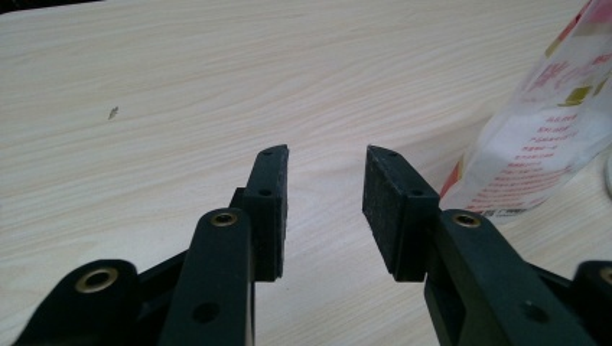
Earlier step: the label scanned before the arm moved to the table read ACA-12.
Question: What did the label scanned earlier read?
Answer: ACA-12

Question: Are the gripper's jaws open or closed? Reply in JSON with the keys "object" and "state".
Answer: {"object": "gripper jaws", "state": "open"}

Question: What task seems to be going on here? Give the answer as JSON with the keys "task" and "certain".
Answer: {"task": "possibly moving a gripper over a table to pick something up", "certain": false}

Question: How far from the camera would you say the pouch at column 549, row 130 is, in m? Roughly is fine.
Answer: Estimated at 0.14 m.

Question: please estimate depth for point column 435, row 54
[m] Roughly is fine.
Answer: Approximately 0.36 m.

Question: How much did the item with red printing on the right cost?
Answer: Can't tell from the photo.

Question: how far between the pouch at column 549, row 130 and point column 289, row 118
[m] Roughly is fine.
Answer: Roughly 0.19 m.

